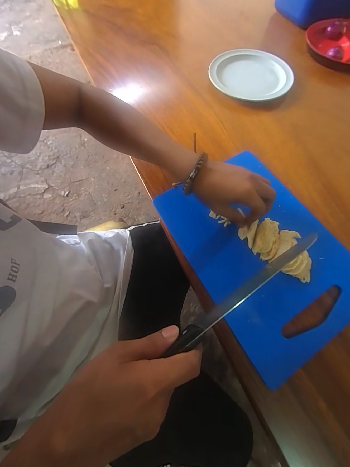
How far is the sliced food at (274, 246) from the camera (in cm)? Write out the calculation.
Opposite edges: (239, 228), (311, 269)
Actual size ≈ 13.7 cm
Size in the image = √((311 − 239)² + (269 − 228)²) = 83 px
Focal length ≈ 180 px
Distance from the camera = focal length × actual size ÷ size in the image = 180 × 13.7 ÷ 83 = 29.7 cm
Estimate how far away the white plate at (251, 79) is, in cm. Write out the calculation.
Opposite edges: (209, 65), (292, 86)
Actual size ≈ 23.0 cm
Size in the image = √((292 − 209)² + (86 − 65)²) = 86 px
Distance from the camera = focal length × actual size ÷ size in the image = 180 × 23.0 ÷ 86 = 48.1 cm
